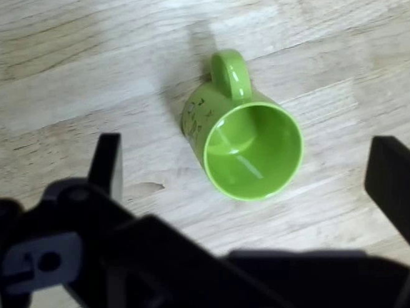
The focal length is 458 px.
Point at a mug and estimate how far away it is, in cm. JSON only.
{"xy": [252, 151], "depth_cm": 45.0}
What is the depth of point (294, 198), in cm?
49.8
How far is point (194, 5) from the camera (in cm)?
43.0
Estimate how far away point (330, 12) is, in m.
0.449
